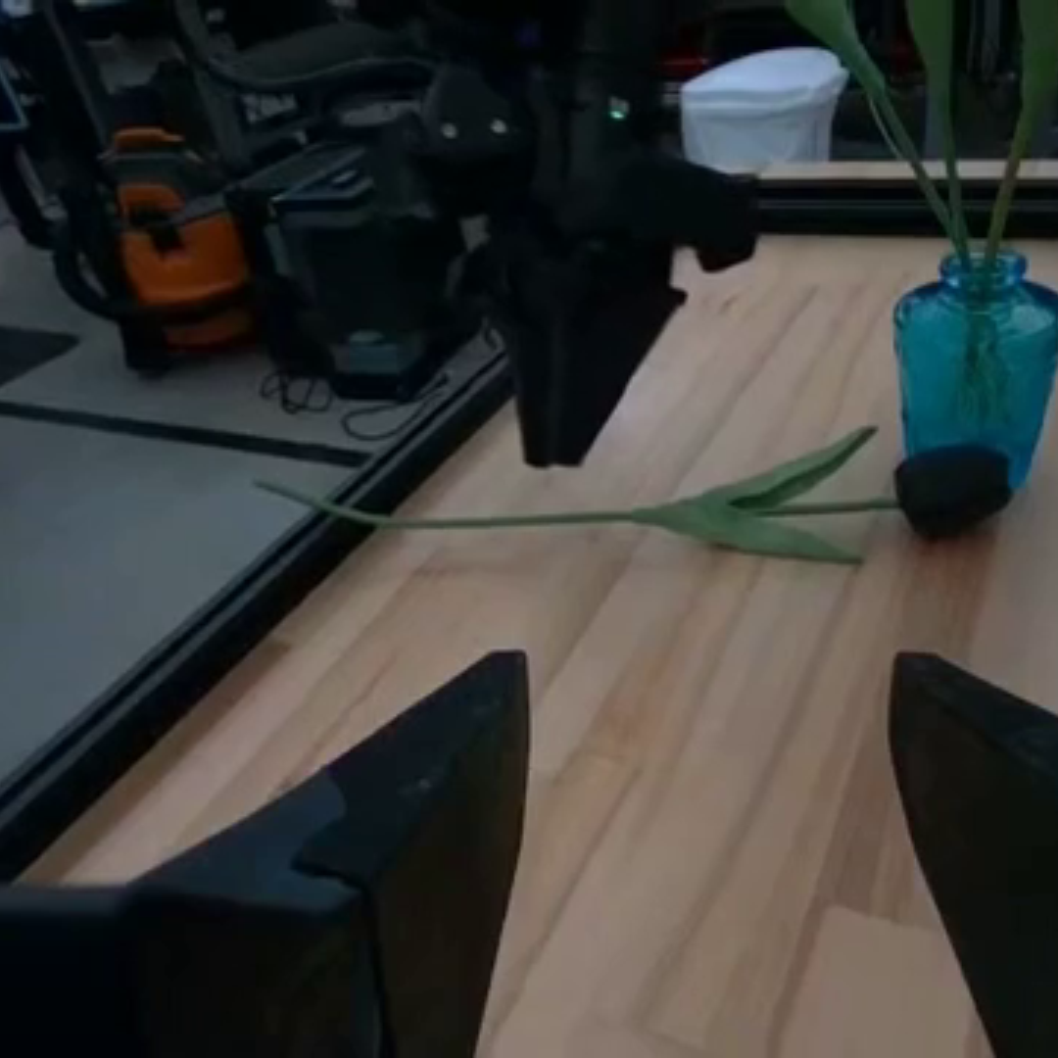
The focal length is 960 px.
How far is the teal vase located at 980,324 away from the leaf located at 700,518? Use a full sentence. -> Taking depth into account, the teal vase located at 980,324 and the leaf located at 700,518 are 6 inches apart.
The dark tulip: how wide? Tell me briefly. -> The dark tulip is roughly 2 inches across.
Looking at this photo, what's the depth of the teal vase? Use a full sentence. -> The camera's distance to the teal vase comes out to 15 inches.
